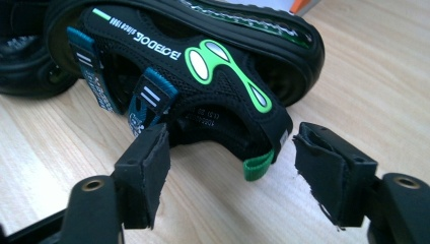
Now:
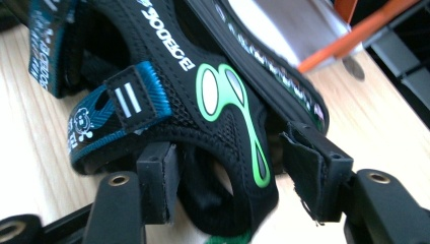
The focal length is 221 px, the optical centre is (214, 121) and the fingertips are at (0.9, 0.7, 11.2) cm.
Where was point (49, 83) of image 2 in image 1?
[113, 108]
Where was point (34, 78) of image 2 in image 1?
[105, 109]
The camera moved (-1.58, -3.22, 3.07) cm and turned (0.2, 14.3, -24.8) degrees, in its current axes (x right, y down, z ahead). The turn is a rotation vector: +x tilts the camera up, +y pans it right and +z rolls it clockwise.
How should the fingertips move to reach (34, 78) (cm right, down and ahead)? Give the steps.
Match in image 1: (105, 109)
Lens distortion: small
With the camera's turn undone = (105, 109) rotated by (-0.2, -14.3, 24.8) degrees = (46, 42)
Parallax in y = 42 − 78 = -36 px
Pixels from centre = 42 − 121 = -79 px
Depth = (focal length × move down − pixels from centre × move ahead) ÷ parallax = (221 × (-3.22) − (-79) × 3.07) ÷ (-36) = (-711.62 − (-242.53)) ÷ (-36) = -469.09 ÷ (-36) = 13.0 cm
Right of the camera = (x − centre x) × depth ÷ focal length = (34 − 214) × 13.0 ÷ 221 = -10.6 cm
Down from the camera = (y − centre y) × depth ÷ focal length = (78 − 121) × 13.0 ÷ 221 = -2.5 cm
Offset = (right, down, depth) − fingertips = (-10.6, -2.5, 13.0) − (0.9, 0.7, 11.2) = (-11.5, -3.2, 1.8) cm
Between the fingers? no
